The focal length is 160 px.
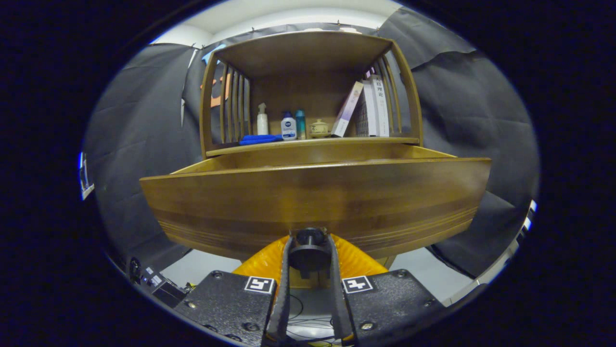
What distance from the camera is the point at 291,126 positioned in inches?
23.91

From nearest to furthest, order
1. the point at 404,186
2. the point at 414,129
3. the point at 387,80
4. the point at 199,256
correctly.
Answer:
the point at 404,186
the point at 414,129
the point at 387,80
the point at 199,256

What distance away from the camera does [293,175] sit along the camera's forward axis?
13.3 centimetres

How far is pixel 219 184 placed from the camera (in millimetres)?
135

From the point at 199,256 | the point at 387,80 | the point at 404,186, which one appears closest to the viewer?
the point at 404,186

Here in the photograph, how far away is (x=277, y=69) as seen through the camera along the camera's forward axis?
0.494 meters

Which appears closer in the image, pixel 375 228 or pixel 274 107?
pixel 375 228

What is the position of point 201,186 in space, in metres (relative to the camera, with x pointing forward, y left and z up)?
(0.136, 0.120, -0.013)

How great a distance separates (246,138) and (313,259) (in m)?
0.537

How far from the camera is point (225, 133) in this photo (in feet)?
1.434

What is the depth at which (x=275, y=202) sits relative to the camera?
0.142 m

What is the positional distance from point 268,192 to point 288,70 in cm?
66.0

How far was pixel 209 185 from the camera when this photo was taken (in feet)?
0.446

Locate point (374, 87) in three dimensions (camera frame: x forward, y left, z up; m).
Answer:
(0.421, -0.216, 0.347)

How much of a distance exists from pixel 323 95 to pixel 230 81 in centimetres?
40.5

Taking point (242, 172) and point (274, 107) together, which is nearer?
point (242, 172)

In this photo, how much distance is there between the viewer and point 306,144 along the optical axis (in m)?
0.328

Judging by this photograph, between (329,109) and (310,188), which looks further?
(329,109)

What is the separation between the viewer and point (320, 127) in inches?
22.75

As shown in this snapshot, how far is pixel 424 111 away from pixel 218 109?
54.30 inches

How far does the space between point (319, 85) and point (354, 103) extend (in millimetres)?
265

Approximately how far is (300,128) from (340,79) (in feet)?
1.117

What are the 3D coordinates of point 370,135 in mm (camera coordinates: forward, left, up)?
(489, -200, 158)
